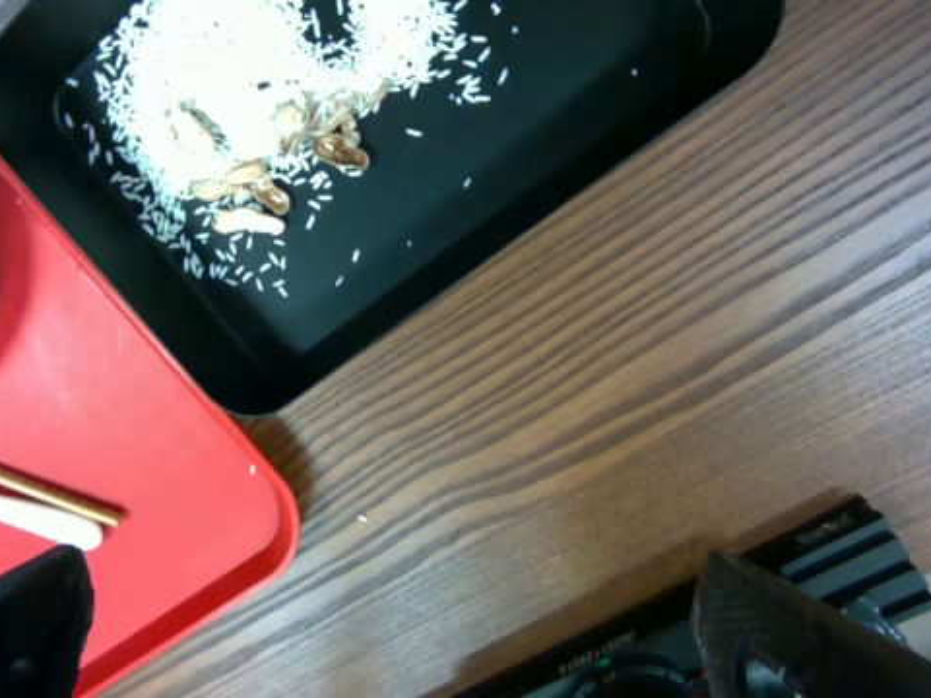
Give the horizontal offset in the image from the fingertips to the red tray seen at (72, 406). Answer: 6.8 inches to the left
Tell me the along-axis distance from the gripper's tips to the red tray. Answer: 8.7 inches
